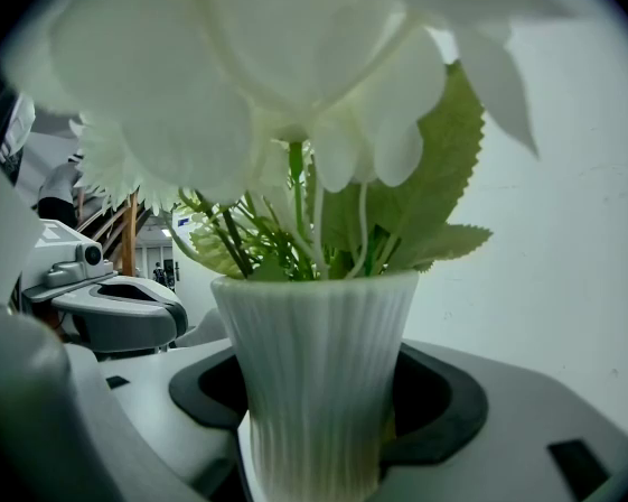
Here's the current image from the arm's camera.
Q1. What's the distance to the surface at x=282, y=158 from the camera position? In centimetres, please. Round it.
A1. That's 5 centimetres.

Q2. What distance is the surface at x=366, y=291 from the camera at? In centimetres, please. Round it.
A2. Around 5 centimetres.

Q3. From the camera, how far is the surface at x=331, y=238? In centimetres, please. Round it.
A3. I'd estimate 6 centimetres.

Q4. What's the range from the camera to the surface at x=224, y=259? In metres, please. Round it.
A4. It's 0.07 metres away.

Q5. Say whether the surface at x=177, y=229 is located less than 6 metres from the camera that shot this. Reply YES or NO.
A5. YES

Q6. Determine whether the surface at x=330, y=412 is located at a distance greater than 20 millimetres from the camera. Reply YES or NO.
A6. YES

